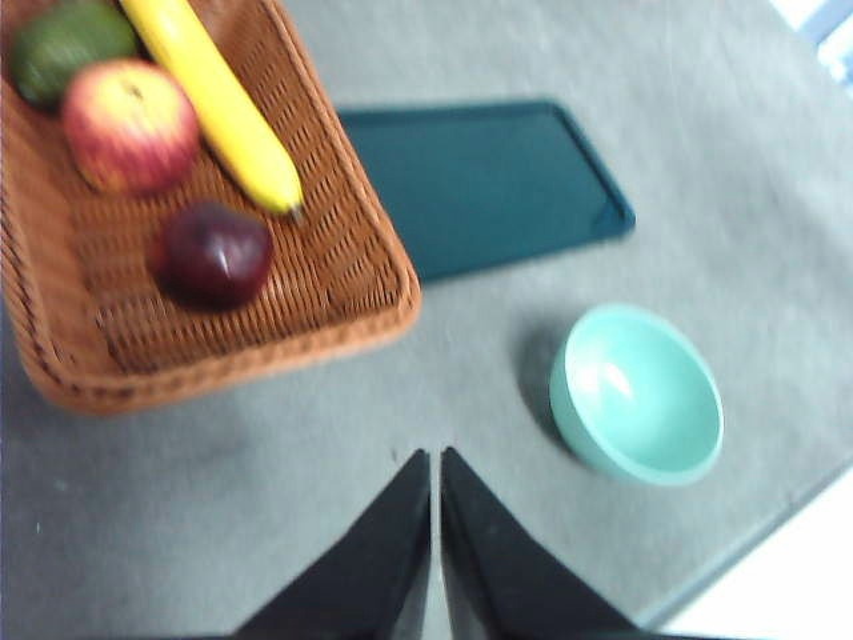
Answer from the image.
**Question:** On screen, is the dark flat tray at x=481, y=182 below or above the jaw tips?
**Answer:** above

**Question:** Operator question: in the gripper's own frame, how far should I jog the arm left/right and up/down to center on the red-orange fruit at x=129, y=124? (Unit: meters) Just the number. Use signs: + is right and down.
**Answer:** [-0.161, -0.056]

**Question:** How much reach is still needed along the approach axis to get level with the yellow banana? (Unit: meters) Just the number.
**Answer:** 0.294

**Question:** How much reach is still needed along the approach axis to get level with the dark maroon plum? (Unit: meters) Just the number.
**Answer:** 0.194

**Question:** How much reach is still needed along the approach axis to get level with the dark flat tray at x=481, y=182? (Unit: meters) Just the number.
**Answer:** 0.406

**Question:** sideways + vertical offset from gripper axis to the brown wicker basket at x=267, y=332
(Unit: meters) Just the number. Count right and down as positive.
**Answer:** [-0.103, 0.064]

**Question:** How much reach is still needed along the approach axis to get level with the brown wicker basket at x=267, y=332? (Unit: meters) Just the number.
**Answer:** 0.235

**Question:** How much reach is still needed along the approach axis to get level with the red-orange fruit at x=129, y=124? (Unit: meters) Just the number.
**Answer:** 0.228

